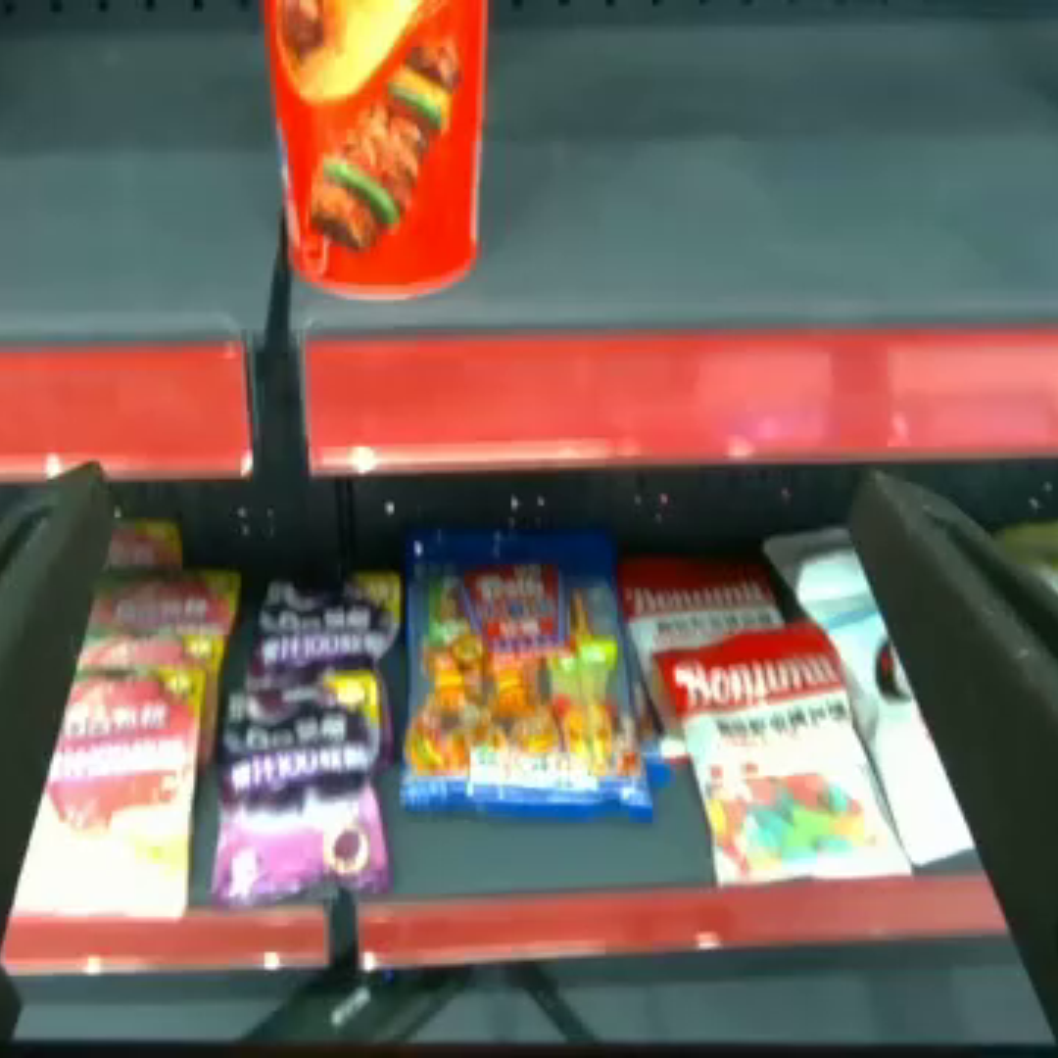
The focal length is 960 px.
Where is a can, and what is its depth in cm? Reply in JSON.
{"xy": [374, 60], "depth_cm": 26.5}
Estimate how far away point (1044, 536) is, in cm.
78.2
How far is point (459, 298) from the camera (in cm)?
30.7
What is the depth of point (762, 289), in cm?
31.1
